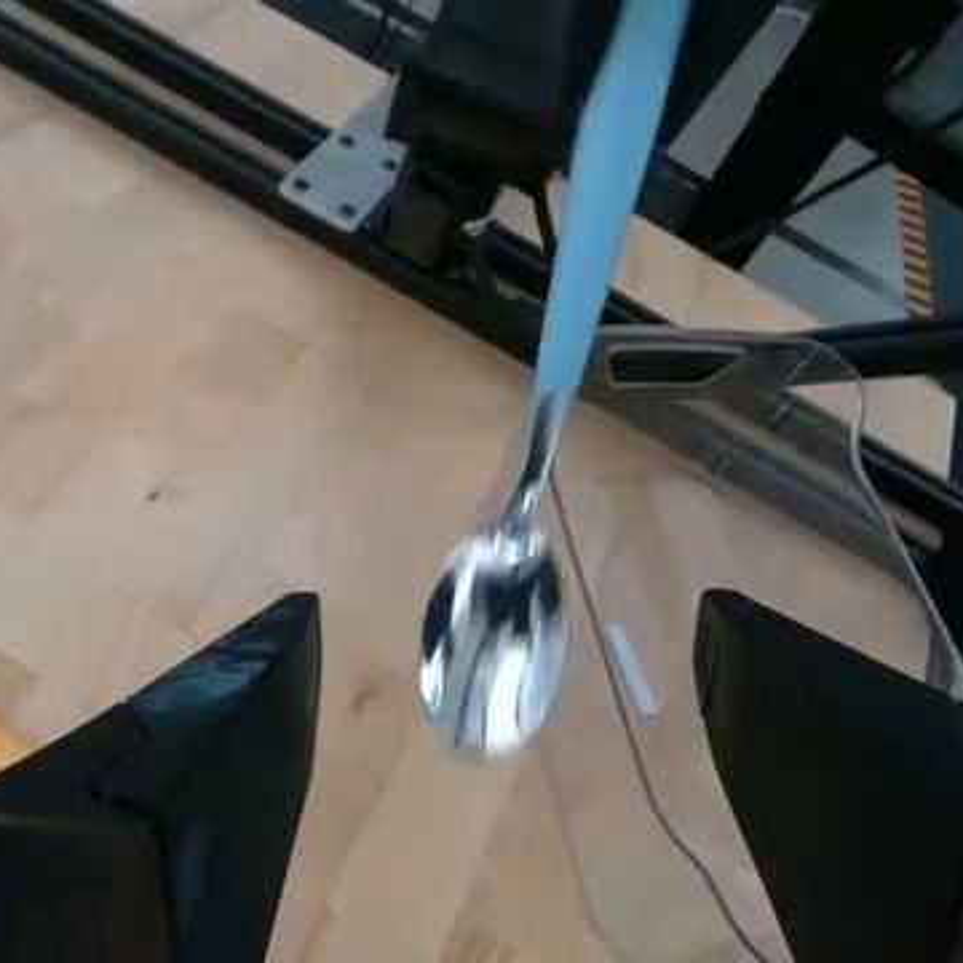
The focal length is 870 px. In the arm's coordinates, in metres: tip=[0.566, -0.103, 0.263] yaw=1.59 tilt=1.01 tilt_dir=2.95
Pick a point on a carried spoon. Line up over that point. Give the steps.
Carried spoon: at (498, 629)
Spot straight below the gripper: (223, 941)
Offset right in the image ≈ 0.017 m
Offset up in the image ≈ 0.024 m
Image right, in the arm's axes = (cos(yaw), sin(yaw)) = (cos(1.59), sin(1.59)) = (-0.019, 1.000)
Image up, in the arm's axes = (-sin(yaw), cos(yaw)) = (-1.000, -0.019)
Move = offset right × image right + offset up × image up = 0.017 × (-0.019, 1.000) + 0.024 × (-1.000, -0.019) = (-0.024, 0.017) m
New position = tip + move = (0.566, -0.103) + (-0.024, 0.017) = (0.542, -0.086) m
Distance to move = √((-0.024)² + 0.017²) = 0.029 m
Lined up to begin with (within 0.02 m)? 0.029 ≥ 0.02, so no
